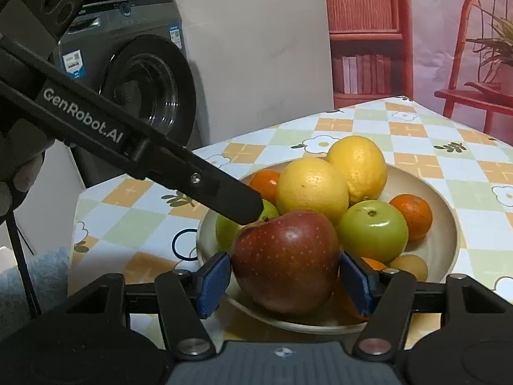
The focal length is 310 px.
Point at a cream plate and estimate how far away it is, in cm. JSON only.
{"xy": [438, 247], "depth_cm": 19.9}
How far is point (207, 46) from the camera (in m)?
1.129
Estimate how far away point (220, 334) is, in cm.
17.2
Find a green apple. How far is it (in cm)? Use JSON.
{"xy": [371, 229], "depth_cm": 18.2}
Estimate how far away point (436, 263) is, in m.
0.188
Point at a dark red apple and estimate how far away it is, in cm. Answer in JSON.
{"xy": [284, 260], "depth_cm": 12.1}
